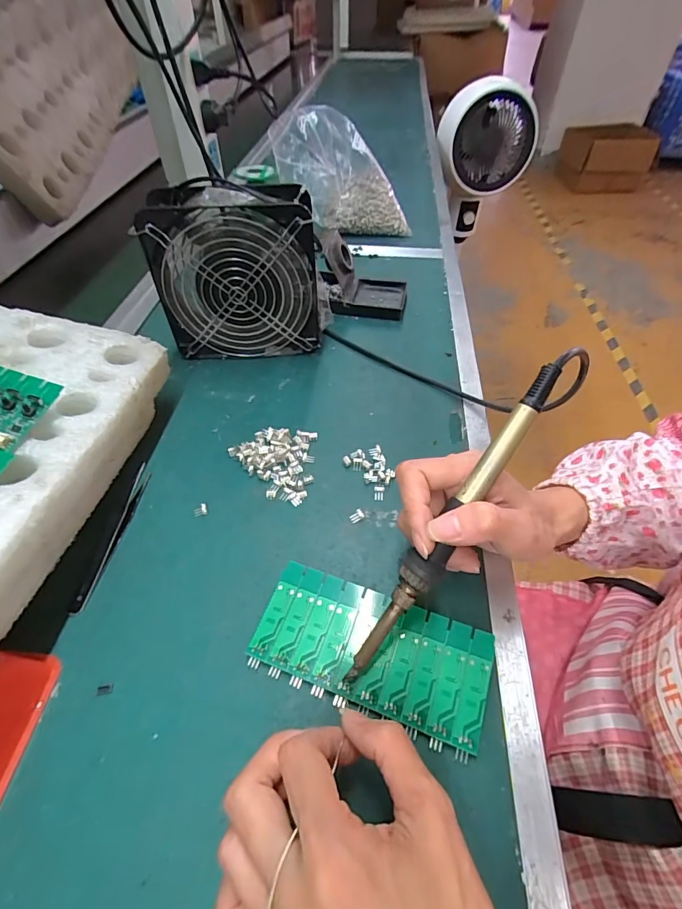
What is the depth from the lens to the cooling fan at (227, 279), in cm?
41.9
